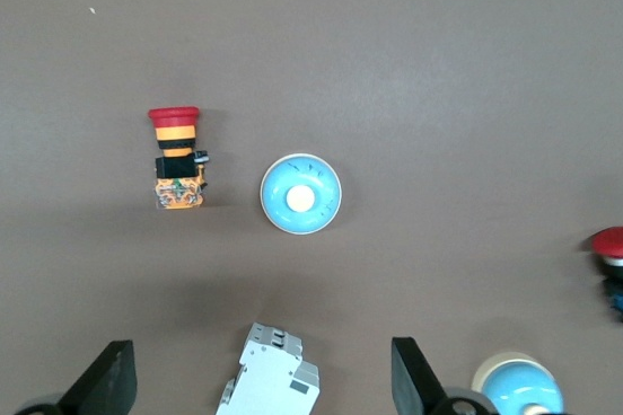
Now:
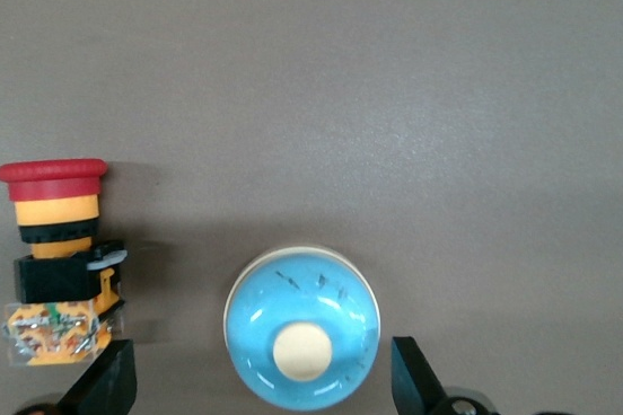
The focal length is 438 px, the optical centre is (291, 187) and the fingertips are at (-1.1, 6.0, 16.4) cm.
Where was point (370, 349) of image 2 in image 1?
[333, 201]
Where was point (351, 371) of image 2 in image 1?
[323, 210]
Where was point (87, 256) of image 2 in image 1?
[192, 156]
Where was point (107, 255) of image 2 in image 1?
[200, 157]
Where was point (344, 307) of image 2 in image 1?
[321, 180]
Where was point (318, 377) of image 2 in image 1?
[307, 210]
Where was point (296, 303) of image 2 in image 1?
[298, 177]
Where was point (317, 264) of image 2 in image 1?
[308, 160]
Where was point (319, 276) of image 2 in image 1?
[309, 165]
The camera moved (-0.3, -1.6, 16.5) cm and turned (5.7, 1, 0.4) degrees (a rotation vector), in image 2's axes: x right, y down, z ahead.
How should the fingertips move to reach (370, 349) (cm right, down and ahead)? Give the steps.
In image 1: (333, 201)
Lens distortion: small
Without the rotation = (333, 201) rotated by (-5.7, -1, -0.4) degrees = (326, 245)
Disparity in y = 245 - 349 = -104 px
Pixels from centre = 245 - 187 = 58 px
Depth = (focal length * move down - pixels from centre * move ahead) / disparity = (438 * (-1.6) - 58 * 16.5) / (-104) = (-700.8 - 957) / (-104) = -1657.8 / (-104) = 15.9 cm
Right of the camera = (x - centre x) * depth / focal length = (370 - 291) * 15.9 / 438 = 2.9 cm
Down from the camera = (y - centre y) * depth / focal length = (349 - 187) * 15.9 / 438 = 5.9 cm
Offset = (right, down, depth) - fingertips = (2.9, 5.9, 15.9) - (-1.1, 6.0, 16.4) = (4.0, -0.1, -0.5) cm
Between the fingers? maybe
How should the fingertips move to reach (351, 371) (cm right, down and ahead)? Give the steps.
In image 1: (323, 210)
Lens distortion: small
Without the rotation = (323, 210) rotated by (-5.7, -1, -0.4) degrees = (316, 254)
Disparity in y = 254 - 371 = -117 px
Pixels from centre = 254 - 187 = 67 px
Depth = (focal length * move down - pixels from centre * move ahead) / disparity = (438 * (-1.6) - 67 * 16.5) / (-117) = (-700.8 - 1105.5) / (-117) = -1806.3 / (-117) = 15.4 cm
Right of the camera = (x - centre x) * depth / focal length = (351 - 291) * 15.4 / 438 = 2.1 cm
Down from the camera = (y - centre y) * depth / focal length = (371 - 187) * 15.4 / 438 = 6.5 cm
Offset = (right, down, depth) - fingertips = (2.1, 6.5, 15.4) - (-1.1, 6.0, 16.4) = (3.2, 0.5, -1.0) cm
Between the fingers? maybe
